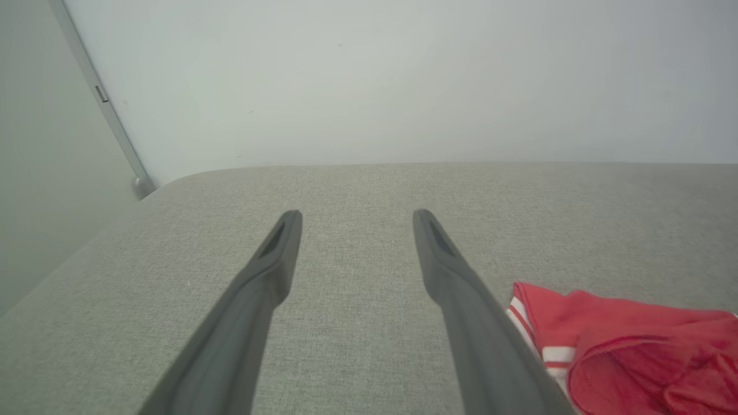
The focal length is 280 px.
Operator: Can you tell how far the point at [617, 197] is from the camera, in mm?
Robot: Relative to the camera, the point at [617, 197] sits at a depth of 321 millimetres.
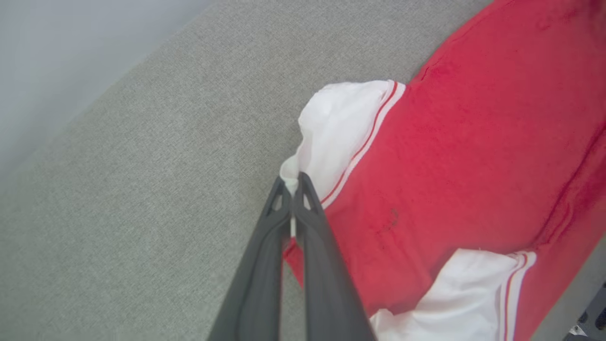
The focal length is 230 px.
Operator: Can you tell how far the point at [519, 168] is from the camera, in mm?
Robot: Relative to the camera, the point at [519, 168] sits at a depth of 214 millimetres.
